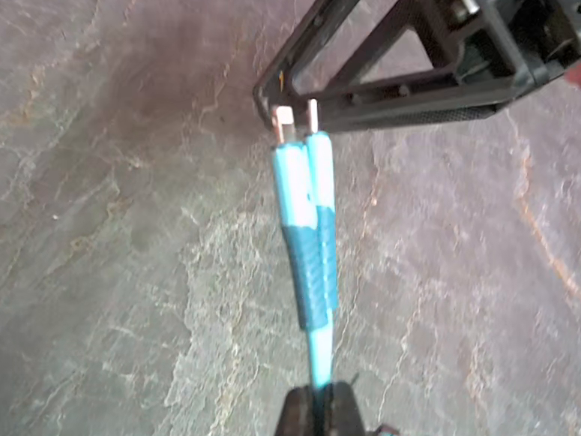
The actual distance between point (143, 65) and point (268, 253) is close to 14.1 cm.
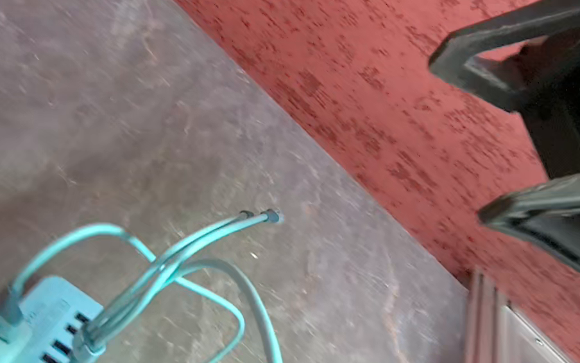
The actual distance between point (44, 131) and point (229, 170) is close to 19.4 cm.
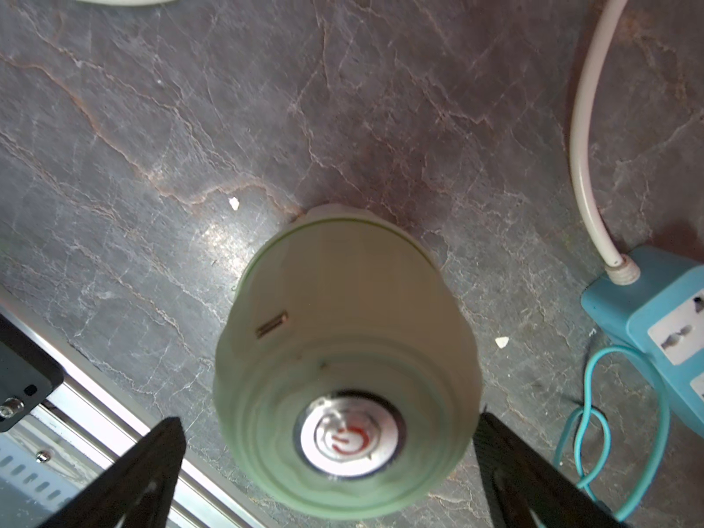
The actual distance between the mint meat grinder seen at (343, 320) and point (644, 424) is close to 29.8 cm.
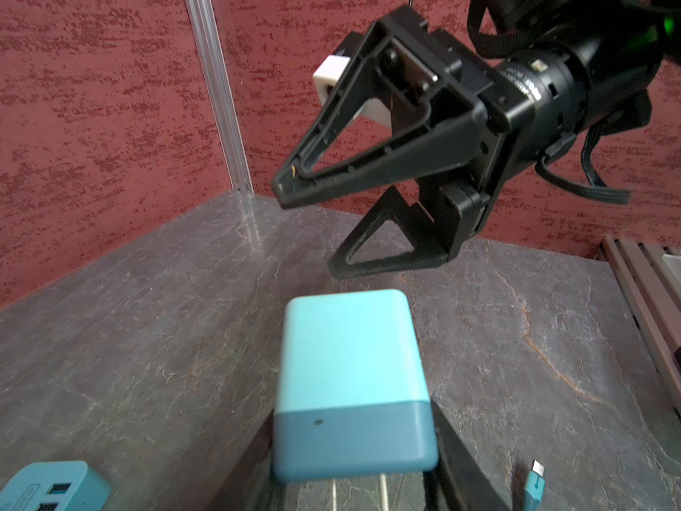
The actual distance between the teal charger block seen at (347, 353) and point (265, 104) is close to 62.3 cm.
